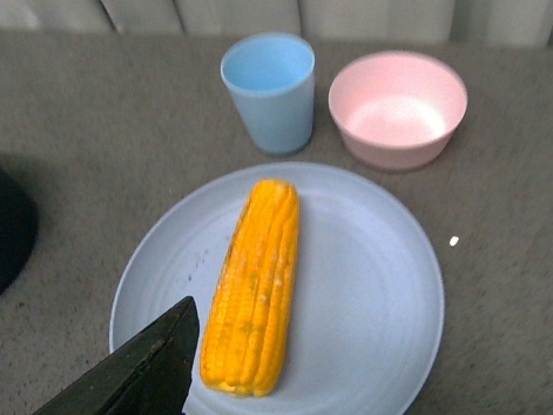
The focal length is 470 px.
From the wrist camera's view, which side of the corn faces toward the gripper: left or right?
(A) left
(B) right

(B)

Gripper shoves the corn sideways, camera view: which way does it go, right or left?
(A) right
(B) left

(B)

